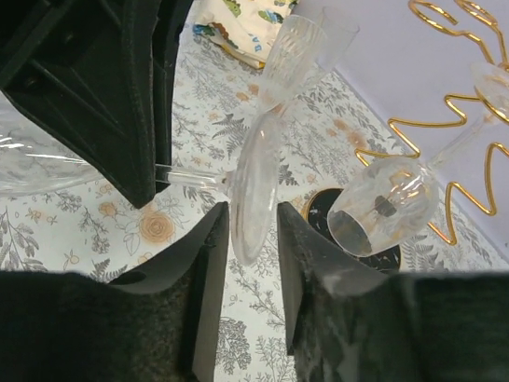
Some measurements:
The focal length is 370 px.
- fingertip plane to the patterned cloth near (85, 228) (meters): 0.111
